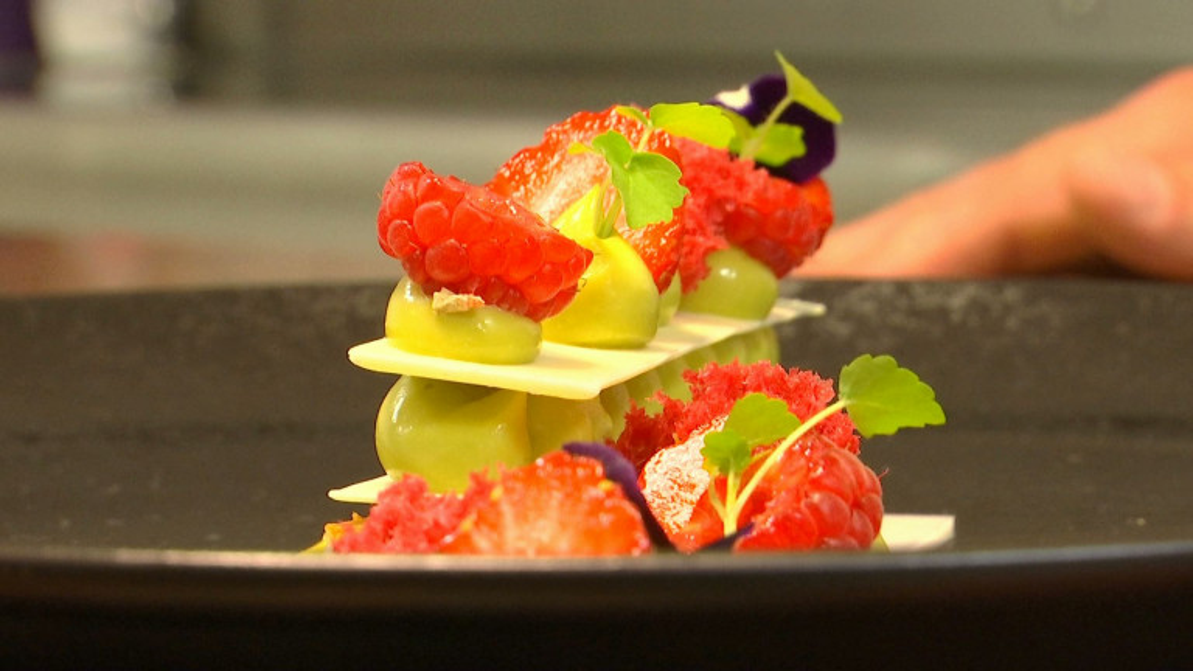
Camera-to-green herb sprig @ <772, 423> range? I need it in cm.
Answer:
29.0
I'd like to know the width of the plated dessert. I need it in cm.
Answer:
4.9
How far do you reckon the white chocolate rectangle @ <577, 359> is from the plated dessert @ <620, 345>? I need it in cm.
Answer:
1.0
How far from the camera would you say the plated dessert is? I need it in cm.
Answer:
32.2
